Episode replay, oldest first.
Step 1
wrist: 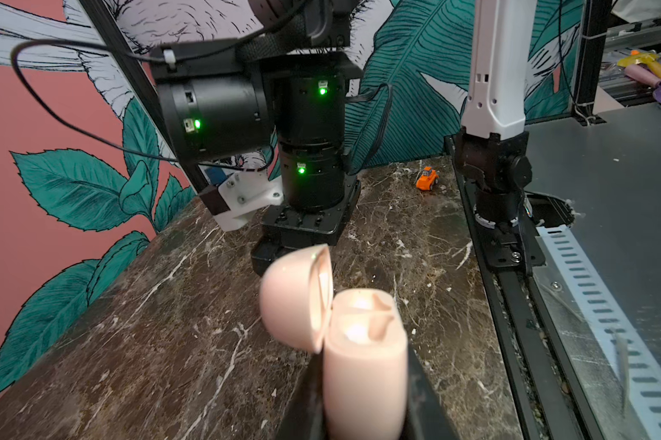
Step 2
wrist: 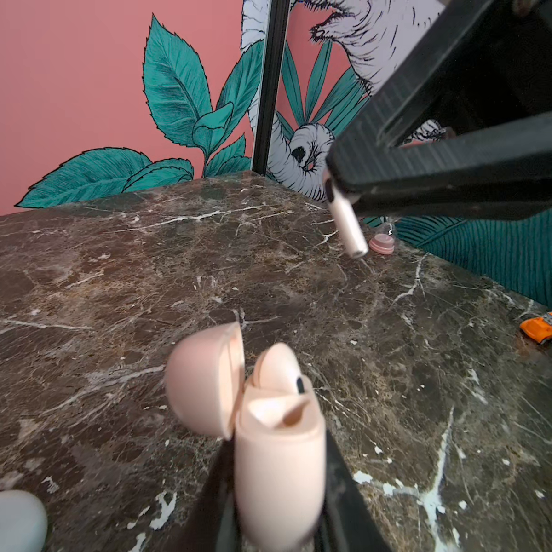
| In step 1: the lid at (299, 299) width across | 2.0 centimetres |
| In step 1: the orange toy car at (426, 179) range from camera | 56.0 centimetres |
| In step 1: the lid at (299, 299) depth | 7.1 centimetres |
